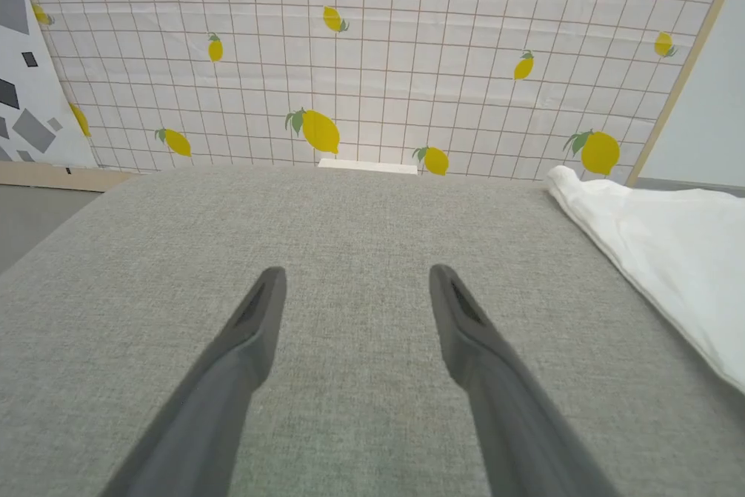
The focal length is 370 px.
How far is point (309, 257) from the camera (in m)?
0.22
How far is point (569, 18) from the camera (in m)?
0.62
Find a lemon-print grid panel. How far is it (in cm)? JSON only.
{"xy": [352, 80], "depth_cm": 72.7}
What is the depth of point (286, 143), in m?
0.83
